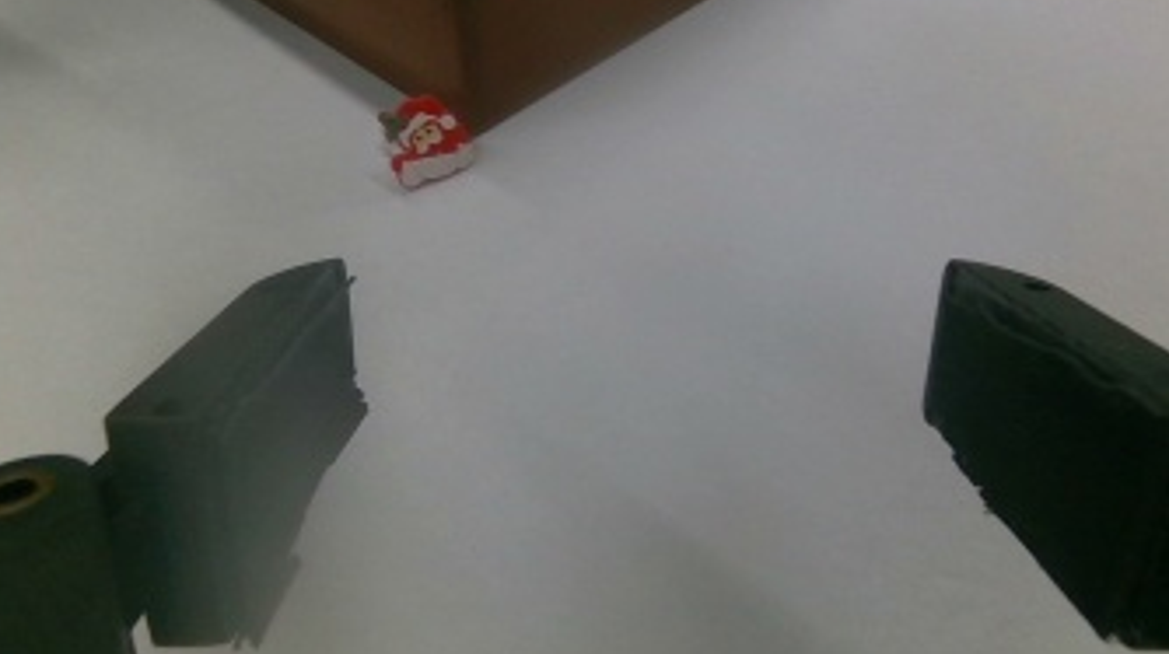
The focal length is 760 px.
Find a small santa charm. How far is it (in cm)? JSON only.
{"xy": [432, 152], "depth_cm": 22.1}
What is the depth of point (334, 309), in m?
0.09
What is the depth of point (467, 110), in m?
0.23
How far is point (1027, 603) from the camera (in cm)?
13.8
